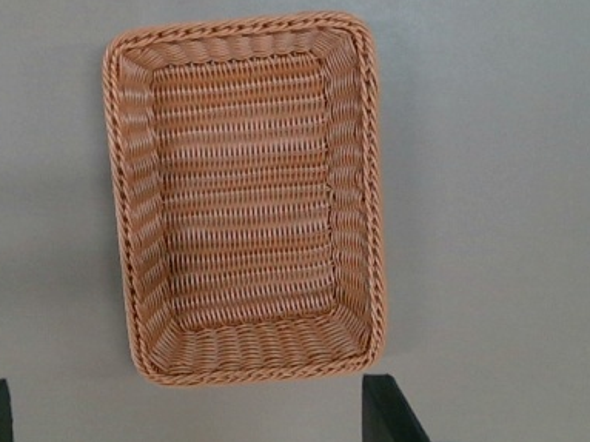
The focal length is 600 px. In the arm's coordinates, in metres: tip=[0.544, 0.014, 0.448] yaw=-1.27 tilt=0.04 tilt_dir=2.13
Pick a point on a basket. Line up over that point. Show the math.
Basket: at (242, 120)
Where the gripper would land: (230, 174)
Offset right in the picture ~ 0.013 m
Offset up in the picture ~ 0.053 m
Picture right, in the arm's axes = (cos(yaw), sin(yaw)) = (cos(-1.27), sin(-1.27)) = (0.296, -0.955)
Picture up, in the arm's axes = (-sin(yaw), cos(yaw)) = (0.955, 0.296)
Move = offset right * picture right + offset up * picture up = 0.013 * (0.296, -0.955) + 0.053 * (0.955, 0.296) = (0.054, 0.003) m
New position = tip + move = (0.544, 0.014) + (0.054, 0.003) = (0.598, 0.017) m
Length of the move = sqrt(0.054**2 + 0.003**2) = 0.054 m
Already lined up (within 0.02 m)? 0.054 >= 0.02, so no
